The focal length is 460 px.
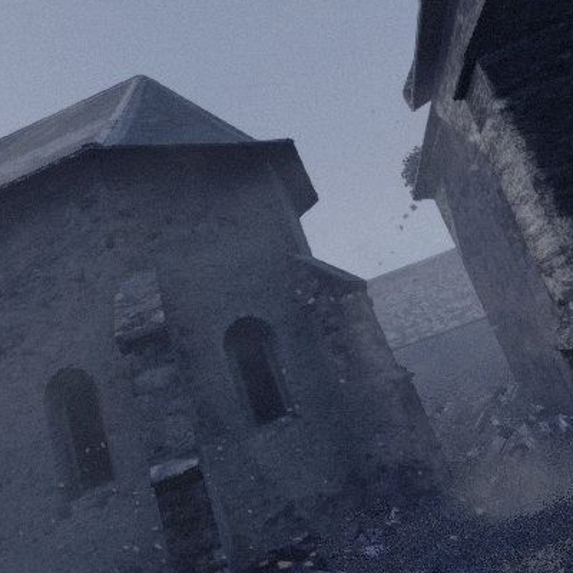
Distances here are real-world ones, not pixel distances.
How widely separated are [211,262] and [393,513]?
5.13m

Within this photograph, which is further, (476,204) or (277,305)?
(476,204)

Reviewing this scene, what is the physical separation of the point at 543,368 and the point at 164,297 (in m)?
8.70

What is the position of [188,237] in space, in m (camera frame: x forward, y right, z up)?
(8.22, -1.76, 0.90)

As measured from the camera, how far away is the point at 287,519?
733cm

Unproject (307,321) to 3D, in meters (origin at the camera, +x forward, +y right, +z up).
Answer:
(8.65, 0.39, -0.64)

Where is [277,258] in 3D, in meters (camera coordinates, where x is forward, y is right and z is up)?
(8.89, -0.18, 0.56)

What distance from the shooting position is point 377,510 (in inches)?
306

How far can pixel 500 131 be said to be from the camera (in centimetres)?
384

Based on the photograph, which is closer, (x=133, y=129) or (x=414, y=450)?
(x=414, y=450)

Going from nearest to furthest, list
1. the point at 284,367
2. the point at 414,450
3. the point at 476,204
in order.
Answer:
the point at 414,450
the point at 284,367
the point at 476,204

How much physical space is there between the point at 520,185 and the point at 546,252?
1.98ft

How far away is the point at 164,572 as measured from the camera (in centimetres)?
673

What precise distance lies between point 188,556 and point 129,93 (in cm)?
972

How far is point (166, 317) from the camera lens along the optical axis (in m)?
6.91

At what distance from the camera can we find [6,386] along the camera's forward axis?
7702mm

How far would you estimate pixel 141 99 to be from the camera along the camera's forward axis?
35.0 ft

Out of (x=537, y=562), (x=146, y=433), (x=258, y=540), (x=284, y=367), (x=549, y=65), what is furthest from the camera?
(x=284, y=367)

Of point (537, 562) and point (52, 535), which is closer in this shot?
point (537, 562)

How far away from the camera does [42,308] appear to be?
777 centimetres

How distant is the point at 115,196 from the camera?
7.90m

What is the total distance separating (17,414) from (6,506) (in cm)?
138

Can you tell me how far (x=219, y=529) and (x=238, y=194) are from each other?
5.79 metres
